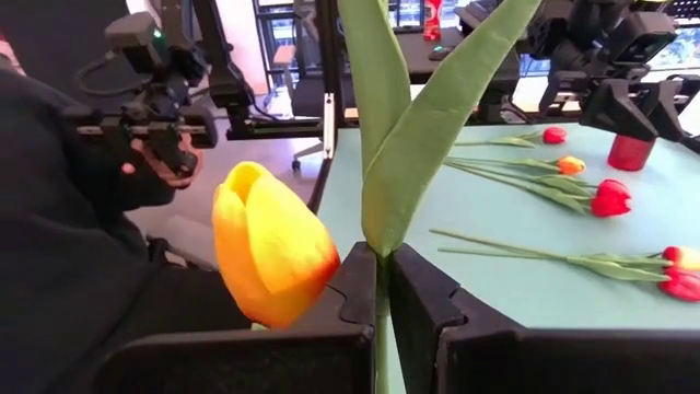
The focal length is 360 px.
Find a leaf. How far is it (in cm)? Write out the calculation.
Position in the image: (413, 149)
Edge pixels: (414, 101), (461, 129)
Size in the image = √((461 − 414)² + (129 − 101)²) = 55 px
Physical size ≈ 1.5 cm
Distance from the camera = focal length × physical size ÷ size in the image = 360 × 1.5 ÷ 55 = 9.8 cm
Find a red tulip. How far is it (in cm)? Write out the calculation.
Position in the image: (610, 200)
Edge pixels: (610, 180), (610, 216)
Size in the image = 216 − 180 = 36 px
Physical size ≈ 5.8 cm
Distance from the camera = focal length × physical size ÷ size in the image = 360 × 5.8 ÷ 36 = 58.0 cm
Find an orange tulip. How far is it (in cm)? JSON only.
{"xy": [572, 165], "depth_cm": 63.8}
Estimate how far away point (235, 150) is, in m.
2.754
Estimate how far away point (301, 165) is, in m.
2.493
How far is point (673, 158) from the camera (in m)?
0.685
